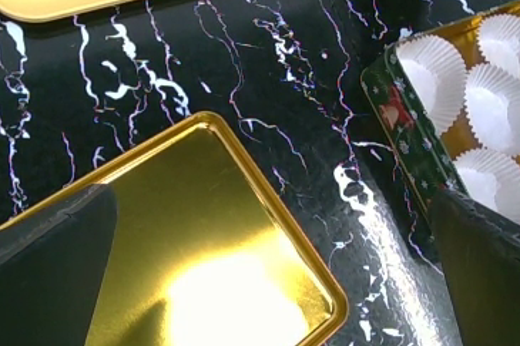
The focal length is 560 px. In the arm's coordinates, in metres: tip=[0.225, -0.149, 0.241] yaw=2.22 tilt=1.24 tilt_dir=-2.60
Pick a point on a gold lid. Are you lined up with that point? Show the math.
Gold lid: at (195, 284)
Going straight down, the gripper lands at: (167, 282)
Gap right in the image ≈ 0.019 m
Gap up in the image ≈ 0.000 m
Image right, in the arm's axes = (cos(yaw), sin(yaw)) = (cos(2.22), sin(2.22)) = (-0.605, 0.797)
Image up, in the arm's axes = (-sin(yaw), cos(yaw)) = (-0.797, -0.605)
Move = gap right × image right + gap up × image up = 0.019 × (-0.605, 0.797) + 0.000 × (-0.797, -0.605) = (-0.011, 0.015) m
Target = tip + move = (0.225, -0.149) + (-0.011, 0.015) = (0.214, -0.134) m
Distance to move = √((-0.011)² + 0.015²) = 0.019 m
Lined up (within 0.02 m)? 0.019 < 0.02, so yes
